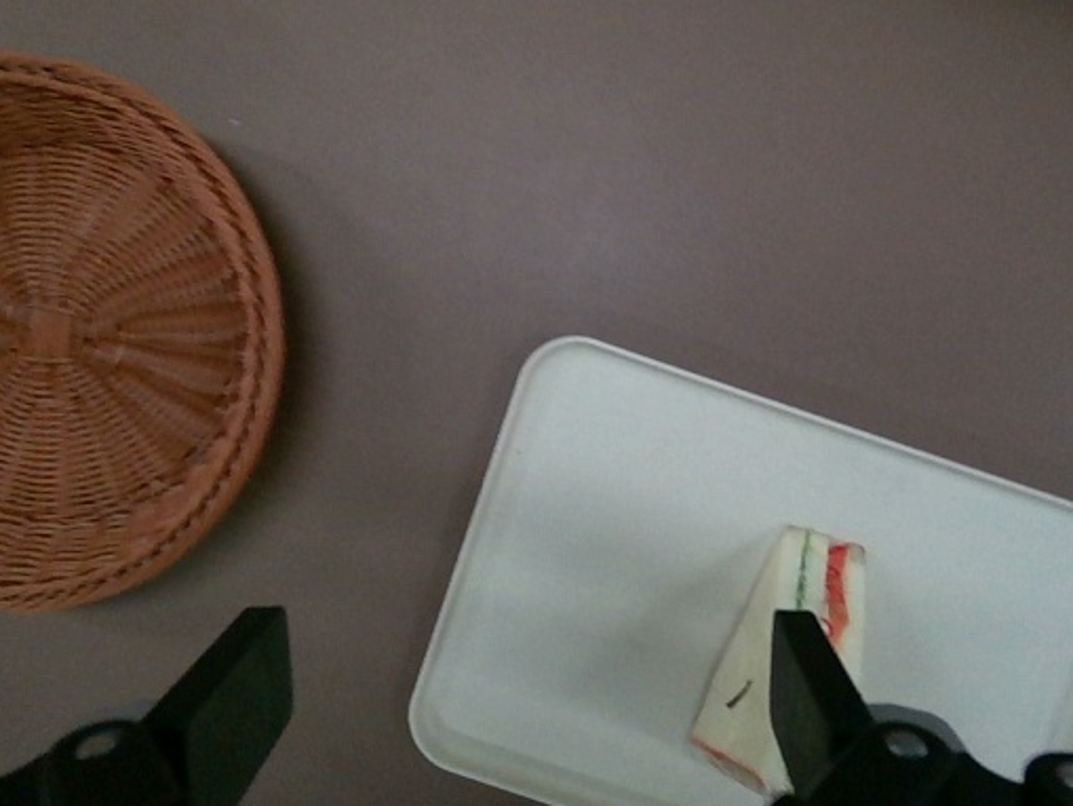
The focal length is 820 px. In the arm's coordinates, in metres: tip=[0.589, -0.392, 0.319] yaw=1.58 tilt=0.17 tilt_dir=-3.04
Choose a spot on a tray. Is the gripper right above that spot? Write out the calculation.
Tray: pixel (614, 473)
Where the gripper would land: (584, 452)
Gap right in the picture ≈ 0.017 m
Gap up in the picture ≈ -0.012 m
Picture right, in the arm's axes = (cos(yaw), sin(yaw)) = (cos(1.58), sin(1.58)) = (-0.009, 1.000)
Picture up, in the arm's axes = (-sin(yaw), cos(yaw)) = (-1.000, -0.009)
Move = gap right × picture right + gap up × picture up = 0.017 × (-0.009, 1.000) + (-0.012) × (-1.000, -0.009) = (0.012, 0.017) m
New position = tip + move = (0.589, -0.392) + (0.012, 0.017) = (0.601, -0.375) m
Distance to move = √(0.012² + 0.017²) = 0.021 m
Lined up (within 0.02 m)? 0.021 ≥ 0.02, so no
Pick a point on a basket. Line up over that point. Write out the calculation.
Basket: pixel (66, 325)
Where the gripper would land: (584, 452)
Gap right in the picture ≈ -0.294 m
Gap up in the picture ≈ 0.078 m
Picture right, in the arm's axes = (cos(yaw), sin(yaw)) = (cos(1.58), sin(1.58)) = (-0.009, 1.000)
Picture up, in the arm's axes = (-sin(yaw), cos(yaw)) = (-1.000, -0.009)
Move = gap right × picture right + gap up × picture up = -0.294 × (-0.009, 1.000) + 0.078 × (-1.000, -0.009) = (-0.075, -0.295) m
New position = tip + move = (0.589, -0.392) + (-0.075, -0.295) = (0.514, -0.687) m
Distance to move = √((-0.075)² + (-0.295)²) = 0.304 m
Lined up to begin with (within 0.02 m)? 0.304 ≥ 0.02, so no
